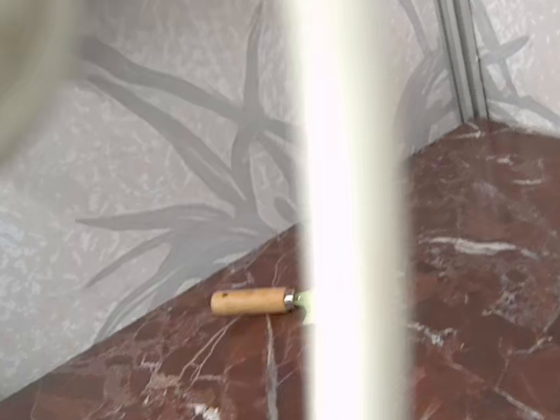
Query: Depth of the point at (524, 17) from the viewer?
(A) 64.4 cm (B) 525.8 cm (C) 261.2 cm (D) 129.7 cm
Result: A
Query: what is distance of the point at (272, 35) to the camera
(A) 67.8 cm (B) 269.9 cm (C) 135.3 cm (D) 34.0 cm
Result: A
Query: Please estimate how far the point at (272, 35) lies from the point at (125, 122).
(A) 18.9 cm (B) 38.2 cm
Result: A
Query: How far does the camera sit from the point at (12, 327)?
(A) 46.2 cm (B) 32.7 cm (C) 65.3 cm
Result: C
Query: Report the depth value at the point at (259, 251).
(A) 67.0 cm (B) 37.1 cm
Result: A
